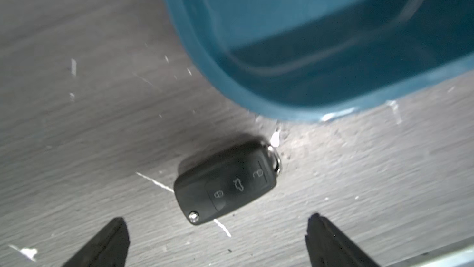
longest dimension the black car key -> around 0.07 m
From where this photo was taken, how far away is the black car key? -> 0.13 m or so.
